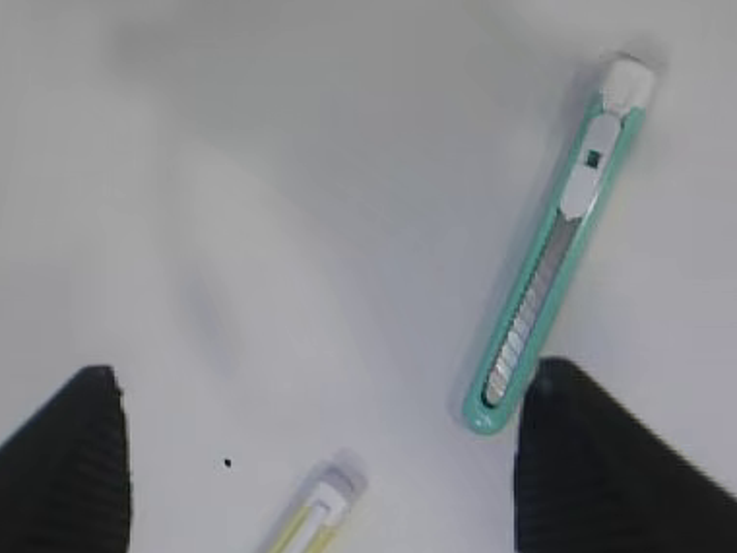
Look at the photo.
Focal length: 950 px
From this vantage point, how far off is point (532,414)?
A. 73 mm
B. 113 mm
B
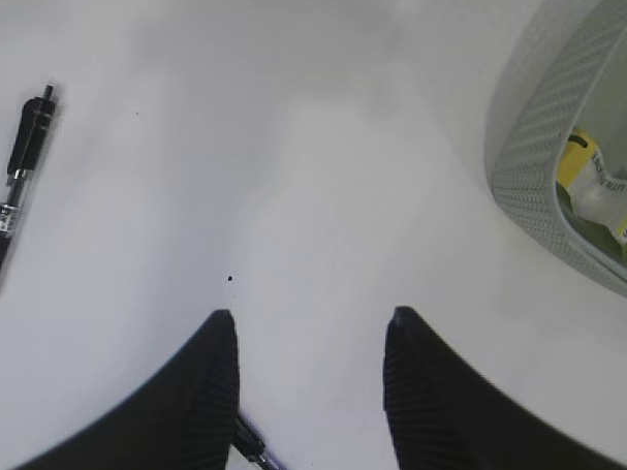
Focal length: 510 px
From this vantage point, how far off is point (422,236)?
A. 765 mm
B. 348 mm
B
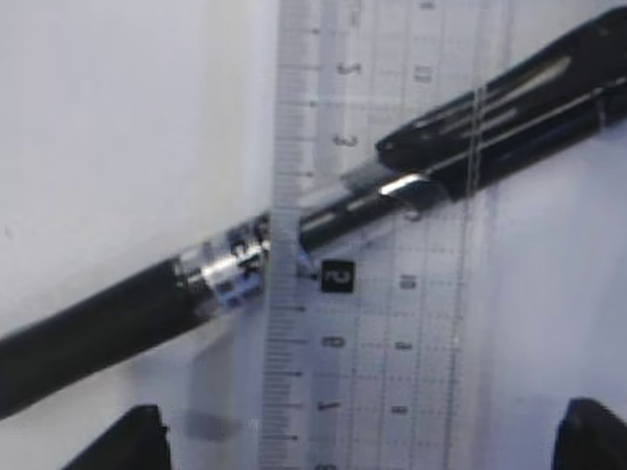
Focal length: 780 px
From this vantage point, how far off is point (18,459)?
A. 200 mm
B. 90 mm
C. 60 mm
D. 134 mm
D
